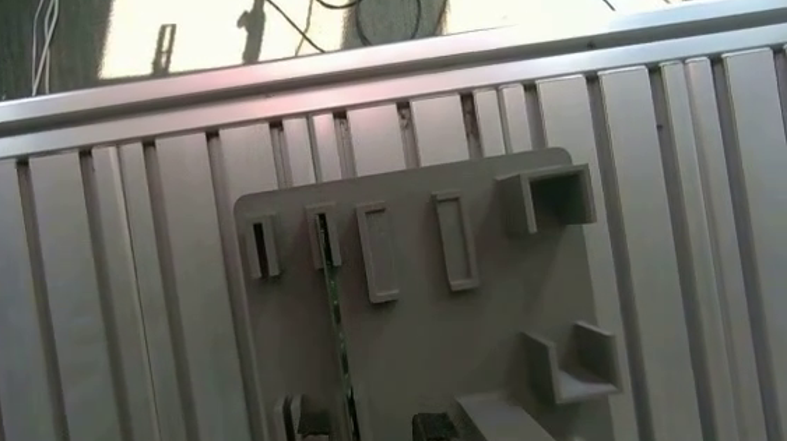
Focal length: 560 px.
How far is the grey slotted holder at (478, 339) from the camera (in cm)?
33.7
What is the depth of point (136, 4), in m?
1.181
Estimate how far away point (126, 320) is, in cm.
34.0
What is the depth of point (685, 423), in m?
0.339
